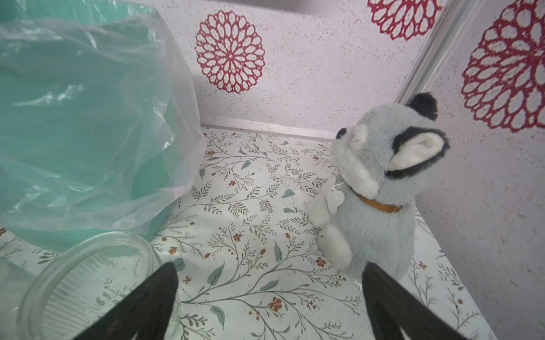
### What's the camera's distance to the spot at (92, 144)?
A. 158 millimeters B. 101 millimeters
A.

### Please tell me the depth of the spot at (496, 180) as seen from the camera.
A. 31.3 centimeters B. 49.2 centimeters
A.

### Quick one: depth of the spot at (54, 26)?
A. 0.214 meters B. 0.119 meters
B.

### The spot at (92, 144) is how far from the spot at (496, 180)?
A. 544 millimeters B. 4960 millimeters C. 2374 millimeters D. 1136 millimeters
A.

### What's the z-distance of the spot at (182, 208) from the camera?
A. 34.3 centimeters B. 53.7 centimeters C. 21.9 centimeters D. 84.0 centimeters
A.

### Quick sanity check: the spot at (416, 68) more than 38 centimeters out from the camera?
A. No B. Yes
B.

